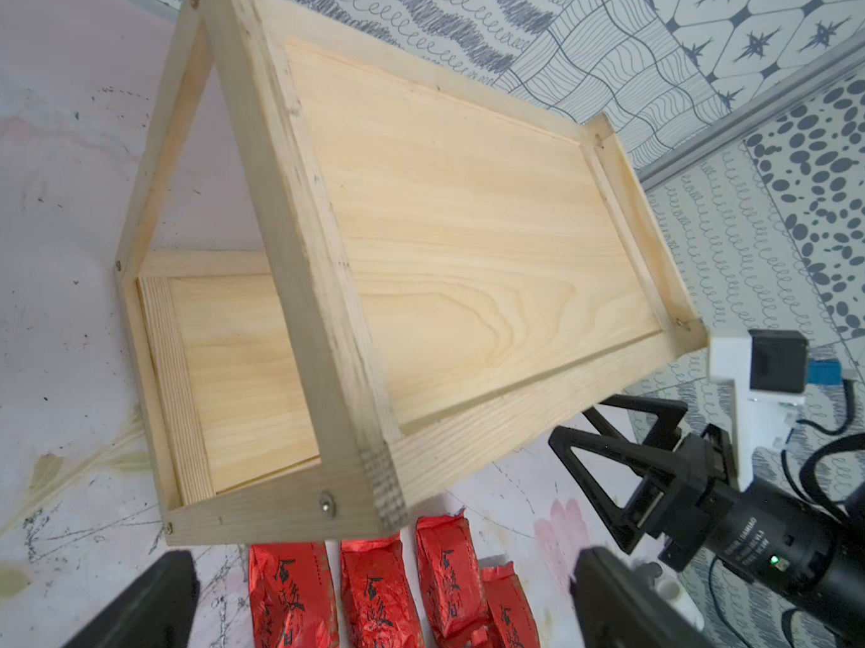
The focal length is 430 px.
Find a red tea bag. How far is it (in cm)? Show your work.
Location: (294, 612)
Edges: (253, 627), (337, 617)
Size in pixels = √((337 - 253)² + (627 - 617)²) = 85 px
Actual size ≈ 5.5 cm
Distance = focal length · actual size / size in pixels = 430 · 5.5 / 85 = 27.8 cm
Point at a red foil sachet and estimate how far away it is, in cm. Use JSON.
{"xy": [450, 578], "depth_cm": 35.7}
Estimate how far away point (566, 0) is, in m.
0.47
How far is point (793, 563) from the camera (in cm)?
25.2
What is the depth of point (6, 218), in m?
0.27
